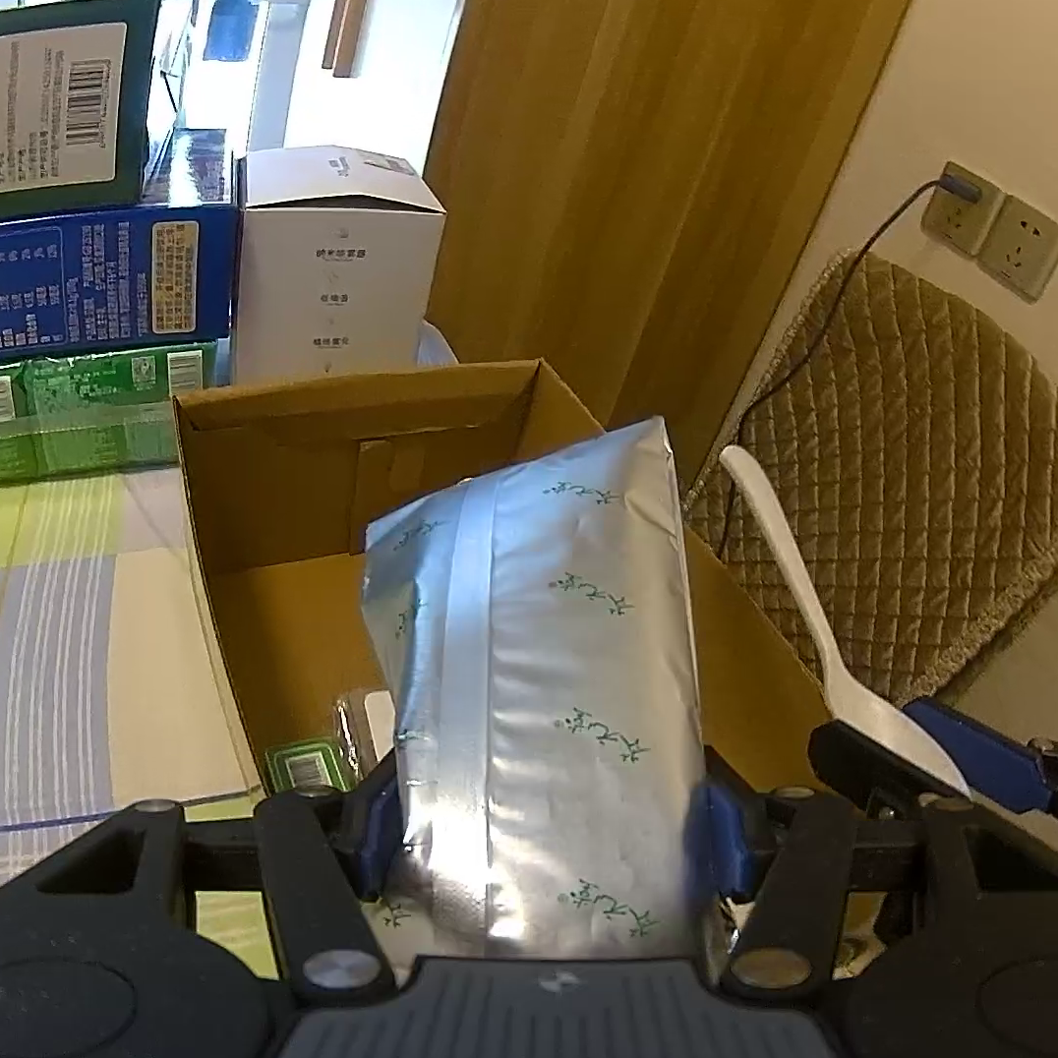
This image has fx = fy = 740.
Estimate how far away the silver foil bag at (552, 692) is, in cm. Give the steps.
Actual span ≈ 5.6 cm
Opposite edges: (395, 700), (696, 685)
Apparent span = √((696 - 395)² + (700 - 685)²) = 301 px
Depth = focal length × actual span / apparent span = 740 × 5.6 / 301 = 13.8 cm
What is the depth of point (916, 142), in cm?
65.0
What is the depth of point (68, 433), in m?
0.39
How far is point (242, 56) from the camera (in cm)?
134.4
